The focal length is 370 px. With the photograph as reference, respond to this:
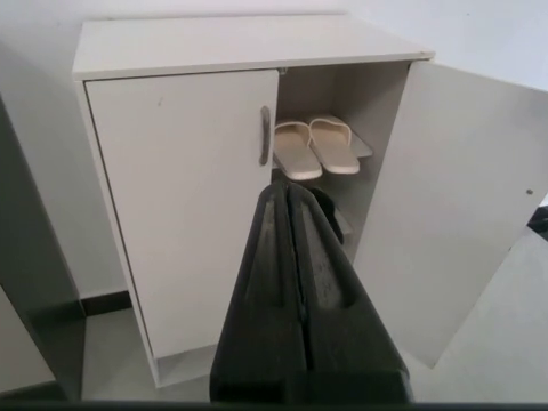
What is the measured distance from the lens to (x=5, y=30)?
20.28 inches

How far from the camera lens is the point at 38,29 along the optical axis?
1.732 ft

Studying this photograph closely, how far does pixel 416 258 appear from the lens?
0.754 meters

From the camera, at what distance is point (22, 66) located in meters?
0.548

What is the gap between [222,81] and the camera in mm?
413

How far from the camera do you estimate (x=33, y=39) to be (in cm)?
53.2

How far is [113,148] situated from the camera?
1.358 feet

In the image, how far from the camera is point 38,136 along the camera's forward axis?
61.6cm

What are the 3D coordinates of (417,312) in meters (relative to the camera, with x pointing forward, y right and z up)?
(0.792, 0.299, -0.224)

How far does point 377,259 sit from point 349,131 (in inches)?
11.45

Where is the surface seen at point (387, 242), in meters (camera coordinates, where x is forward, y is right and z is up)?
(0.799, 0.238, -0.079)

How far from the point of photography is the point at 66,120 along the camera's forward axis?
61.6 centimetres

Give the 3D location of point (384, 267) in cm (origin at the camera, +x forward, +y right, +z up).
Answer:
(82.9, 24.0, -13.7)
